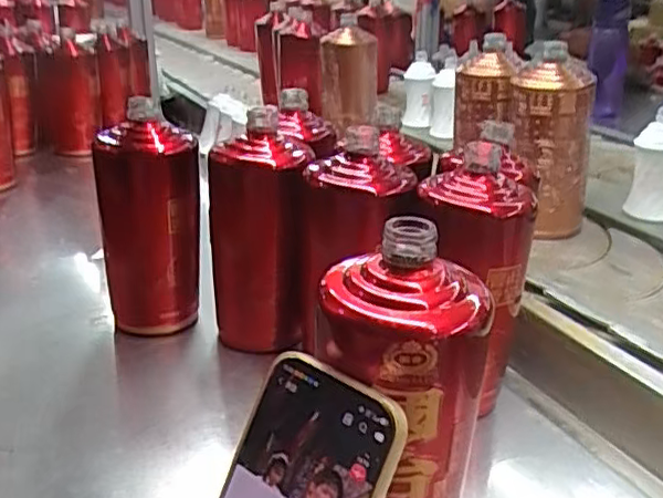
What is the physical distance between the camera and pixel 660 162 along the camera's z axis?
693 millimetres

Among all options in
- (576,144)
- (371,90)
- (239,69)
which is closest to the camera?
(576,144)

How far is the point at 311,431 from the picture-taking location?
30.8 cm

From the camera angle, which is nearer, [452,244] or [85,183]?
[452,244]

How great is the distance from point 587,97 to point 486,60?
0.357ft

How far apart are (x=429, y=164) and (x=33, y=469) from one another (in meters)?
0.369

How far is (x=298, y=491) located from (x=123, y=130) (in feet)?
1.110

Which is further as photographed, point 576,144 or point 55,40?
point 55,40

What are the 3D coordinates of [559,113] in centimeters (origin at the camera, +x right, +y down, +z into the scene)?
(21.7, -12.9, 64.6)

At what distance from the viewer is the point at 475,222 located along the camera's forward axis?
45.2cm

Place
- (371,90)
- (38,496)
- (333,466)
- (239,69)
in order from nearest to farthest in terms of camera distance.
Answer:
(333,466), (38,496), (371,90), (239,69)

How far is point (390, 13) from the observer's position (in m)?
1.486

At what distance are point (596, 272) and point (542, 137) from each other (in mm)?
141

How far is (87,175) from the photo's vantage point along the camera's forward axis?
924mm

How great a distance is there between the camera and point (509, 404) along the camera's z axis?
529mm

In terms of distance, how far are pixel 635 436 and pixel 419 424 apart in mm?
265

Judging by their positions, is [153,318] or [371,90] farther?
[371,90]

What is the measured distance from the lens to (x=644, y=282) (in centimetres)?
63.6

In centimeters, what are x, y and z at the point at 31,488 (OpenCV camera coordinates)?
(-18.5, 14.8, 42.9)

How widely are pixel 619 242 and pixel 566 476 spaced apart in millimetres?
285

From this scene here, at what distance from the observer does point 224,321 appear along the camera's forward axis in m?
0.585

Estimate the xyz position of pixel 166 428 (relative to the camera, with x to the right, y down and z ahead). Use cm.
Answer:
(-11.7, 12.7, 49.0)

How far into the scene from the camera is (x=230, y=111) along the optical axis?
1004 millimetres
